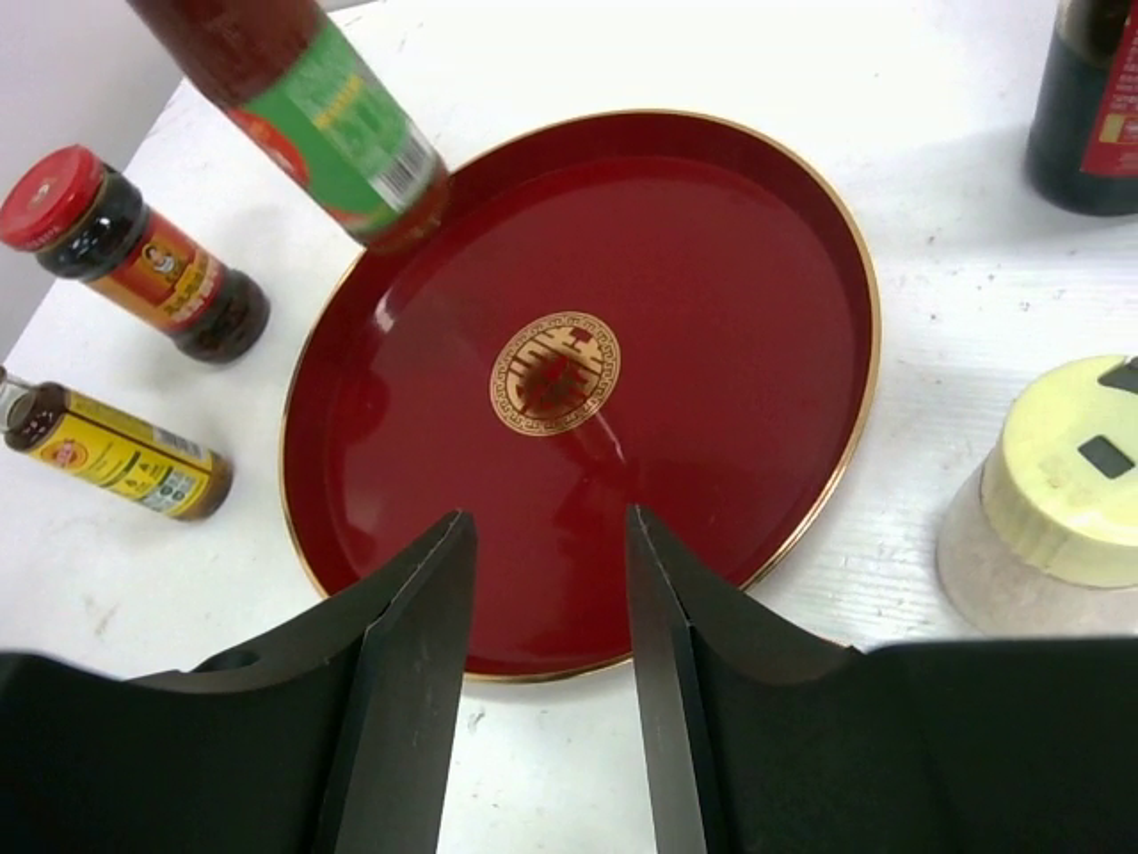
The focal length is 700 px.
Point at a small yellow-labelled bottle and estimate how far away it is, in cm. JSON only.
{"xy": [61, 427], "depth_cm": 33.0}
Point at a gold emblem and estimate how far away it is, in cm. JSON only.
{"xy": [555, 374], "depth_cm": 34.9}
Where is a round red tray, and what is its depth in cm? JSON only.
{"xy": [633, 319], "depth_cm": 34.5}
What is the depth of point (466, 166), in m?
0.410
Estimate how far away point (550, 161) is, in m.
0.407
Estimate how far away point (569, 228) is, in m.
0.388
